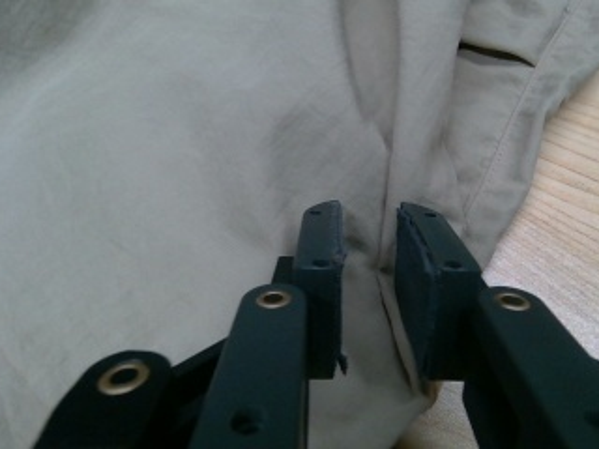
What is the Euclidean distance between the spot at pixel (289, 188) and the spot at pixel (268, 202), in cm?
0.7
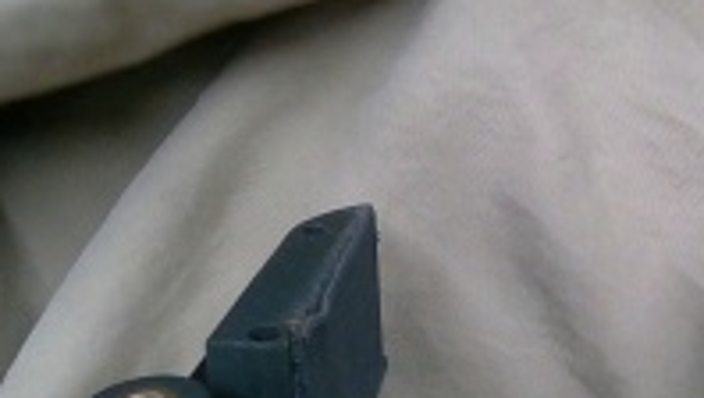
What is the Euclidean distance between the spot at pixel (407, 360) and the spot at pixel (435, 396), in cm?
0.7
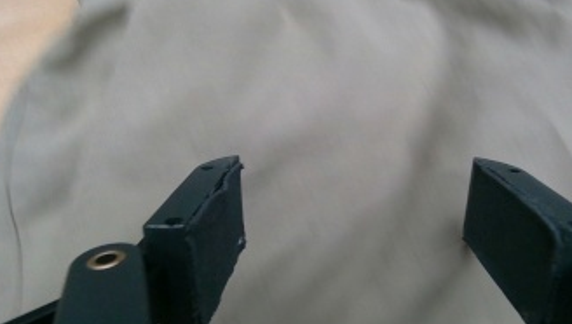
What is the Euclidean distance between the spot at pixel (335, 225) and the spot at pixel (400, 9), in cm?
12.2
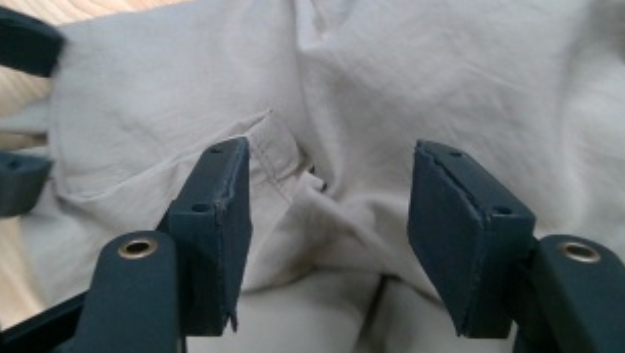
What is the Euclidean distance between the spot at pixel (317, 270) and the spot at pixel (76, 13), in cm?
21.6
